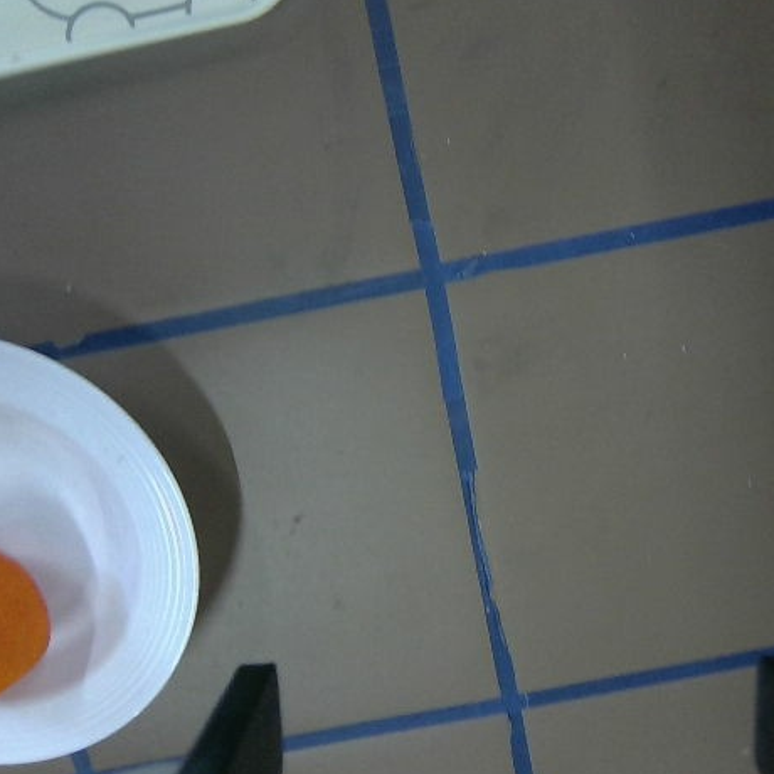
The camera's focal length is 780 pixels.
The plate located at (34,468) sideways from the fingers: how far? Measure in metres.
About 0.227 metres to the left.
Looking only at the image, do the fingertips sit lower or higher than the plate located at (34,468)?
The fingertips are lower in the image.
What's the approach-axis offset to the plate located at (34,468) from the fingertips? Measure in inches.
9.4 inches more.
